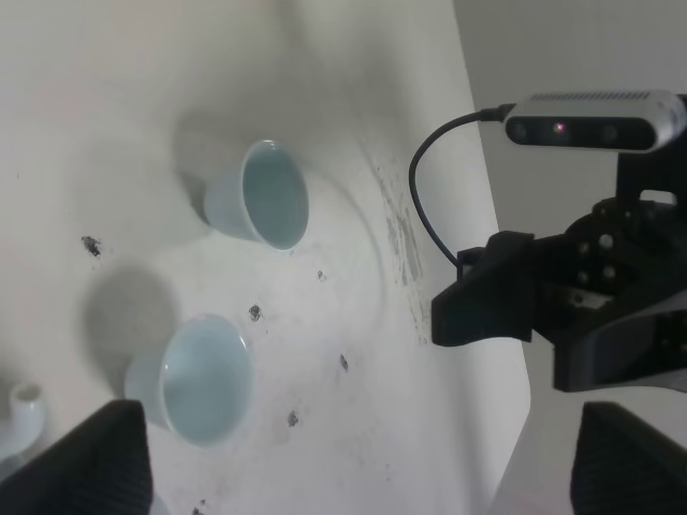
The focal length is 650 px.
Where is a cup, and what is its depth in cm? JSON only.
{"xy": [256, 203], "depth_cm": 36.4}
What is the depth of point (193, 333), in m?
0.29
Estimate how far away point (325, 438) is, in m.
0.43
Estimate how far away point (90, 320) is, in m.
0.28
